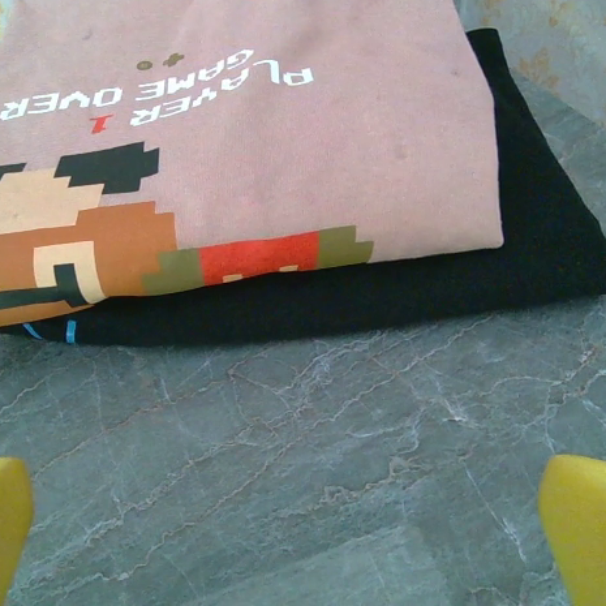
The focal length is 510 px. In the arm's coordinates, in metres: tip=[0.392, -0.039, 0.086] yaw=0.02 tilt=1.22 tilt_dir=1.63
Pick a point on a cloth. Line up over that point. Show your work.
Cloth: at (160, 144)
Where the gripper would land: (311, 582)
Error right in the picture ≈ -0.047 m
Error up in the picture ≈ 0.136 m
Picture right, in the arm's axes = (cos(yaw), sin(yaw)) = (cos(0.02), sin(0.02)) = (1.000, 0.020)
Picture up, in the arm's axes = (-sin(yaw), cos(yaw)) = (-0.020, 1.000)
Move = error right * picture right + error up * picture up = -0.047 * (1.000, 0.020) + 0.136 * (-0.020, 1.000) = (-0.050, 0.135) m
Goal = tip + move = (0.392, -0.039) + (-0.050, 0.135) = (0.342, 0.096) m
Distance to move = sqrt((-0.050)^2 + 0.135^2) = 0.144 m
Lined up before moving (within 0.02 m)? 0.144 >= 0.02, so no
